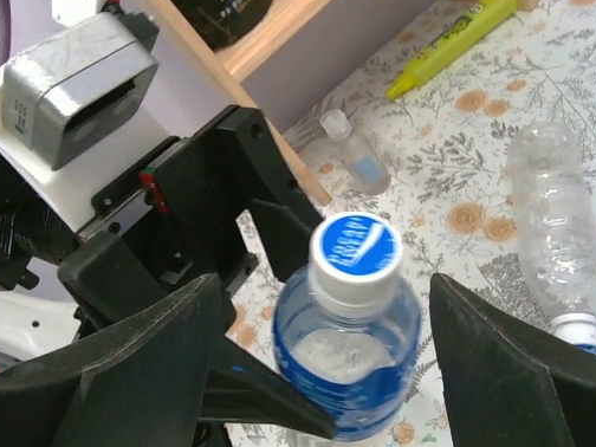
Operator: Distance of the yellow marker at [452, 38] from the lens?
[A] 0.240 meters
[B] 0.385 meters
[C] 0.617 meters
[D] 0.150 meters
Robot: C
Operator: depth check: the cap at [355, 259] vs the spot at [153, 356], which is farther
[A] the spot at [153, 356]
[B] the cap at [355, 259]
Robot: B
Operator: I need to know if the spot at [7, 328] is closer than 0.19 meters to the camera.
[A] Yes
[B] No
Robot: B
